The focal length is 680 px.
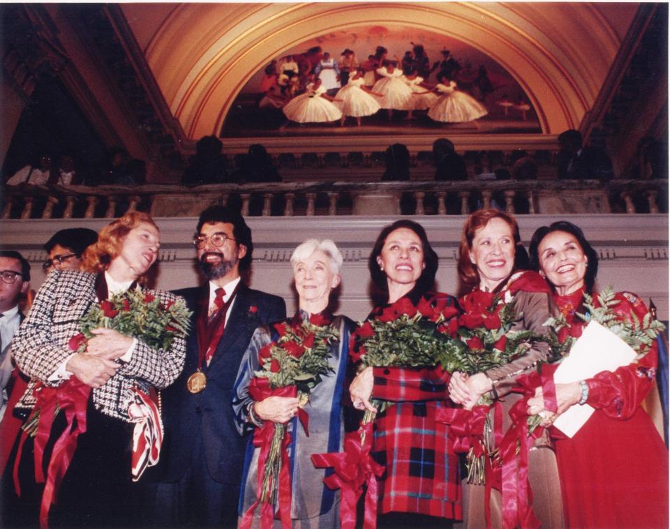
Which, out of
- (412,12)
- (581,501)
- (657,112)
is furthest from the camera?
(412,12)

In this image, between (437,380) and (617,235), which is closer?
(437,380)

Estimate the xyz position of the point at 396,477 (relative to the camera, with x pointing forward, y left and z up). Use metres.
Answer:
(3.25, -0.29, -1.02)

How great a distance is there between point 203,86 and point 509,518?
8.20m

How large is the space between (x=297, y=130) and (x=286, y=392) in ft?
22.4

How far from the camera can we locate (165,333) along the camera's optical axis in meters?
3.72

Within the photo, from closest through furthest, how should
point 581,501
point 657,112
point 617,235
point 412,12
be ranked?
point 581,501 < point 617,235 < point 657,112 < point 412,12

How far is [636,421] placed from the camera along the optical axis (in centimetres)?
335

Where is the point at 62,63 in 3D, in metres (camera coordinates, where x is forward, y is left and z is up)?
(7.41, 2.97, 2.20)

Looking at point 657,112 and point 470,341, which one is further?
point 657,112

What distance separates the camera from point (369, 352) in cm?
348

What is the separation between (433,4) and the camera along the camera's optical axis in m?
9.50

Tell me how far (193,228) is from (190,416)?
1.89 meters

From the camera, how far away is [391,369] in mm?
3385

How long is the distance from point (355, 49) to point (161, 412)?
7.23 meters

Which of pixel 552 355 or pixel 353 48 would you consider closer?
pixel 552 355

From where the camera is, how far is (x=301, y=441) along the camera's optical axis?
3.52m

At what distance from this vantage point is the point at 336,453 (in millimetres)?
3422

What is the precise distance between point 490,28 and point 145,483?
27.0 feet

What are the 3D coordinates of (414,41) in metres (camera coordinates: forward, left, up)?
(9.72, -1.14, 3.19)

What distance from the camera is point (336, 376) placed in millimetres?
3629

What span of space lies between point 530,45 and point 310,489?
8.03 meters

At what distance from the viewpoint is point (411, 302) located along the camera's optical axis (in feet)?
12.1
